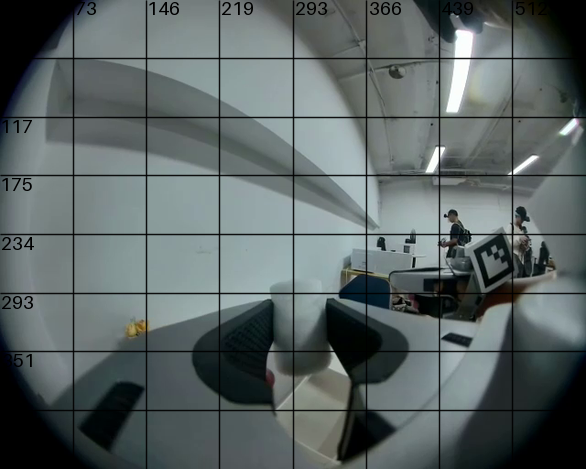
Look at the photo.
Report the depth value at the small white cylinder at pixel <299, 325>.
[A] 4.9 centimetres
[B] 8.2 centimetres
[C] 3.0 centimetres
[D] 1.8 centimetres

[B]

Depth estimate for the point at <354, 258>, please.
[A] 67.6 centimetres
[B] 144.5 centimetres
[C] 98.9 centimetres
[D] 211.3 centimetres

[B]

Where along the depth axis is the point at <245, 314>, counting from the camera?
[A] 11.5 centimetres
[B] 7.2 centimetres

[B]

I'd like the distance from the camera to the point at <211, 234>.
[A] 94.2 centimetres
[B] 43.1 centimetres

[B]

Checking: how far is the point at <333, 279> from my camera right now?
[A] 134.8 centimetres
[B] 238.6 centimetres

[A]

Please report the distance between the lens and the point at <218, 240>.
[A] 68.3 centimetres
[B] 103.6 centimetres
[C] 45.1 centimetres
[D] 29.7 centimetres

[C]

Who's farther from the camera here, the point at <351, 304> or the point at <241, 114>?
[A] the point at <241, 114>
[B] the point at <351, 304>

[A]

